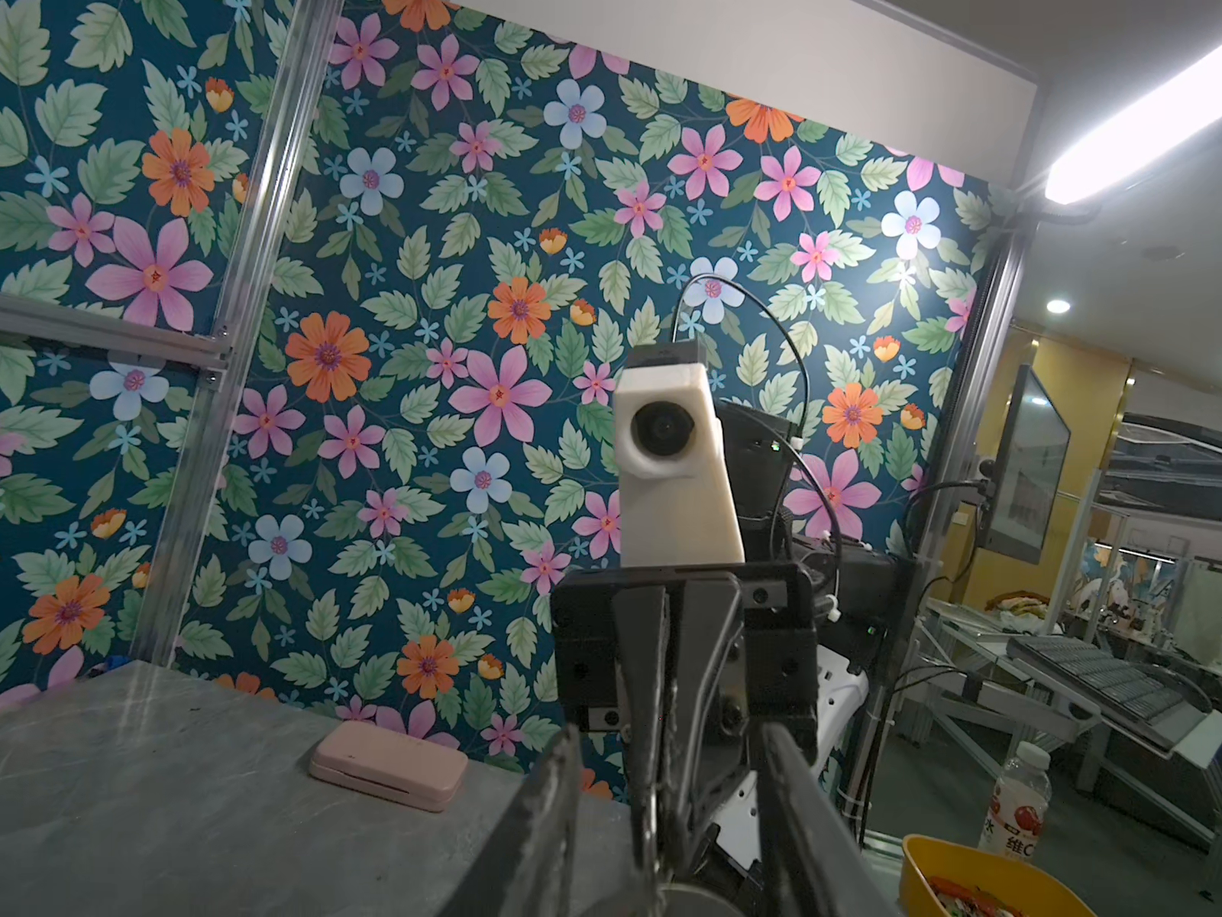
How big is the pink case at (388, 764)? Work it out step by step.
Physical span: about 16.7 cm
Opposite edges: (319, 743), (458, 786)
Apparent span = sqrt((458 - 319)^2 + (786 - 743)^2) = 145 px
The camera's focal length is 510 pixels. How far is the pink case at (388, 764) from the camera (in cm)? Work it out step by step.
Depth = focal length * physical span / apparent span = 510 * 16.7 / 145 = 58.7 cm
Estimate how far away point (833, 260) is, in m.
0.742
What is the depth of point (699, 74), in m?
0.837
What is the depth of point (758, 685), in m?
0.202
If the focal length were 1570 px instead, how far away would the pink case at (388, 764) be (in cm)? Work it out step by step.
Depth = focal length * physical span / apparent span = 1570 * 16.7 / 145 = 180.8 cm
